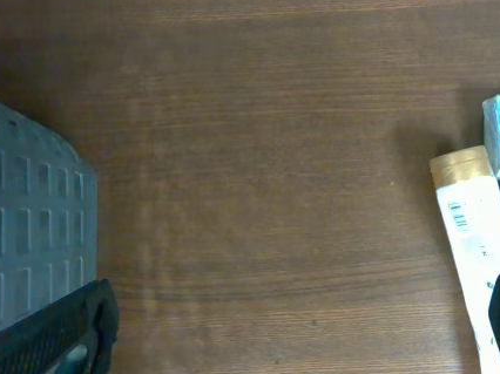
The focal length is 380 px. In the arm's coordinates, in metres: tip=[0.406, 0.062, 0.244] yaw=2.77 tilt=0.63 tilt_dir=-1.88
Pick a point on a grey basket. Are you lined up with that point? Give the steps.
Grey basket: pixel (12, 176)
Where the gripper would land if lowered straight down: (316, 248)
Gap right in the image ≈ -0.183 m
Gap up in the image ≈ 0.046 m
Image right, in the arm's axes = (cos(yaw), sin(yaw)) = (cos(2.77), sin(2.77)) = (-0.932, 0.363)
Image up, in the arm's axes = (-sin(yaw), cos(yaw)) = (-0.363, -0.932)
Move = gap right × image right + gap up × image up = -0.183 × (-0.932, 0.363) + 0.046 × (-0.363, -0.932) = (0.154, -0.109) m
Target = tip + move = (0.406, 0.062) + (0.154, -0.109) = (0.560, -0.047) m
Length of the move = √(0.154² + (-0.109)²) = 0.189 m
Lined up (within 0.02 m)? 0.189 ≥ 0.02, so no
